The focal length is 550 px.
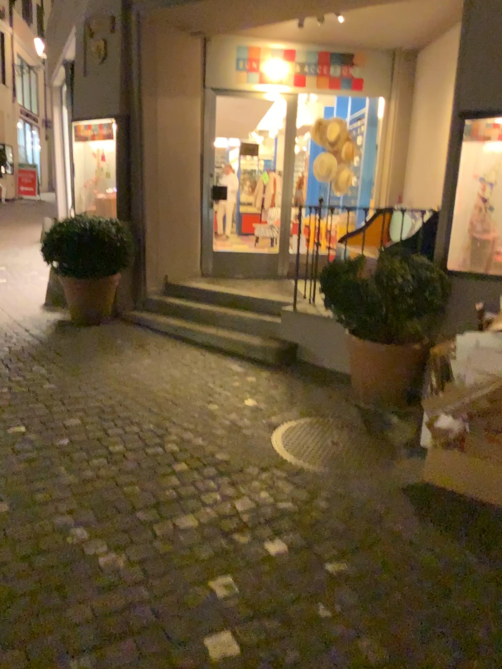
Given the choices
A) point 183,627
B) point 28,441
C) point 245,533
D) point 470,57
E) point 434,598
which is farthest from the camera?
point 470,57

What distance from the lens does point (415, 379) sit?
371cm

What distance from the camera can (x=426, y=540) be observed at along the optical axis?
91.3 inches

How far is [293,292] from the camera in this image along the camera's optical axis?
4.72 meters

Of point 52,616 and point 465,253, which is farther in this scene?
point 465,253

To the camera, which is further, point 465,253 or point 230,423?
point 465,253

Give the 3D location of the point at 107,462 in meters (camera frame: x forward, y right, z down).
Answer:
(2.75, -0.71, 0.68)

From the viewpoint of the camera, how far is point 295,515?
243cm

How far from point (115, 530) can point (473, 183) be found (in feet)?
9.74

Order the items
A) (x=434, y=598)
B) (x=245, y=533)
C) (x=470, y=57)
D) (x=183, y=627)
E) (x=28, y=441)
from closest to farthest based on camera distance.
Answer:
(x=183, y=627) → (x=434, y=598) → (x=245, y=533) → (x=28, y=441) → (x=470, y=57)

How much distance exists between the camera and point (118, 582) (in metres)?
1.94

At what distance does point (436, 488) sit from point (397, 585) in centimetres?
77

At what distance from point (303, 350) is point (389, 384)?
3.43 ft

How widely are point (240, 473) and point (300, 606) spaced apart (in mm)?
940

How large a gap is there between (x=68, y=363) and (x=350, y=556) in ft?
8.51

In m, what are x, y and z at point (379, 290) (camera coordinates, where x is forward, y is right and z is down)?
(3.71, 0.87, -0.25)

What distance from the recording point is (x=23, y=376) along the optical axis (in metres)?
3.74

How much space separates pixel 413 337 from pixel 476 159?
120cm

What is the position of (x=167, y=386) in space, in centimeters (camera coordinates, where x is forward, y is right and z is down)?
(385, -58, 42)

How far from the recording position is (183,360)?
439cm

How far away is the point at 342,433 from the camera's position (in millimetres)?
3318

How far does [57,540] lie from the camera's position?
213 cm

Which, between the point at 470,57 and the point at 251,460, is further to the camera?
the point at 470,57
